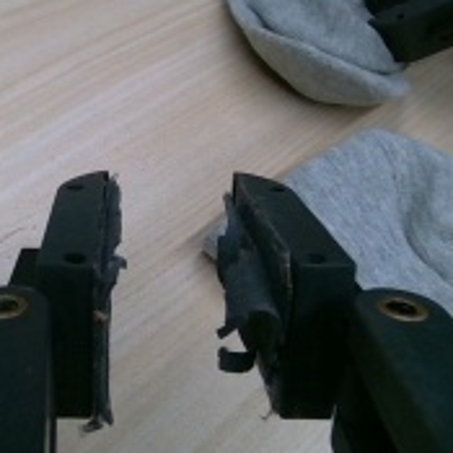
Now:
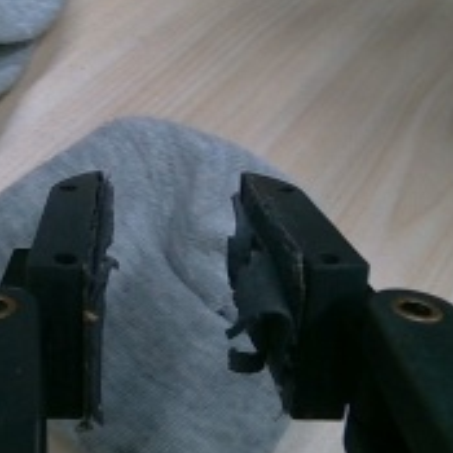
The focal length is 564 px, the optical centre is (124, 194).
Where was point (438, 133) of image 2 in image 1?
out of view
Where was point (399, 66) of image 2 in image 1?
out of view
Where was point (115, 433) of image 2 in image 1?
hidden
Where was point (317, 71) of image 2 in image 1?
out of view
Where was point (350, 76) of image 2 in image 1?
out of view
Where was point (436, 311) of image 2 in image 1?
on the gripper
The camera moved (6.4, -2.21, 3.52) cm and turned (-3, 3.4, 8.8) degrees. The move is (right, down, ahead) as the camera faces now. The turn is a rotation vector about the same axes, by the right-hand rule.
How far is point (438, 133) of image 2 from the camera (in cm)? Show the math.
Same point in image 1: out of view, so can't triangulate
Depth ~ 18.8 cm
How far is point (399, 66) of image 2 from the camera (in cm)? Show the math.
Same point in image 1: out of view, so can't triangulate
Depth ~ 20.3 cm
